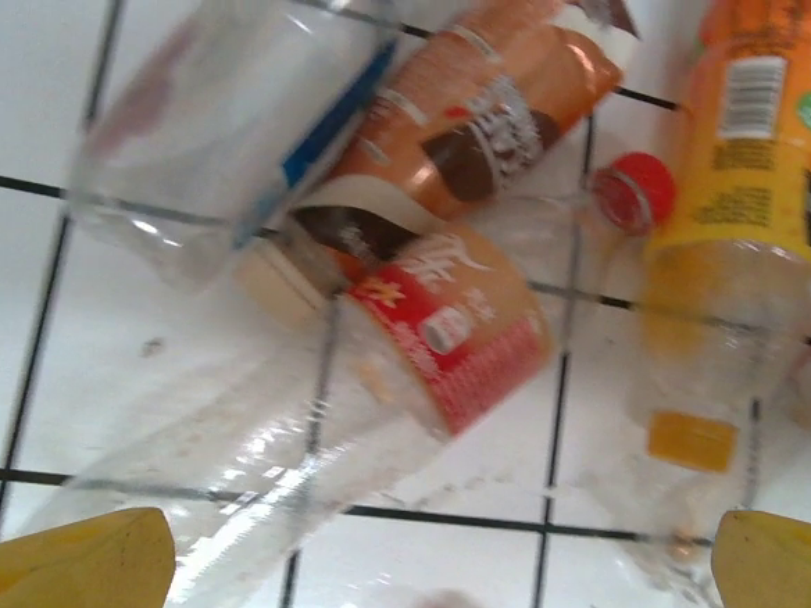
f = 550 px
> Is the red label at pixel 454,304 still farther away than 5 inches along the line the tool tip is pointing?
No.
> gap between jaw tips and the bottle at pixel 222,128? A rough figure will do.
~6 inches.
